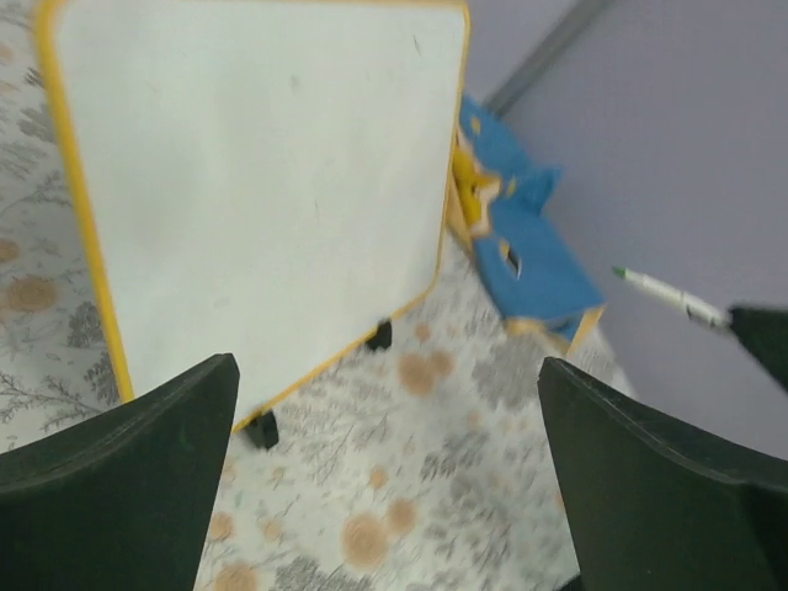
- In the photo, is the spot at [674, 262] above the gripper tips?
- Yes.
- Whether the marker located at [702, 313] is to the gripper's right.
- Yes.
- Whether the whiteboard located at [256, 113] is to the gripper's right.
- No.
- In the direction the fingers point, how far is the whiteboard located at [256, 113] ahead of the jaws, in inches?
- 7.5 inches along the approach axis.
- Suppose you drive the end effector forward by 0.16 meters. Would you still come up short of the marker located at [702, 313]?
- No.
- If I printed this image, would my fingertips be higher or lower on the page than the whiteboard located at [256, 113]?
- In the image, the fingertips appear lower than the whiteboard located at [256, 113].
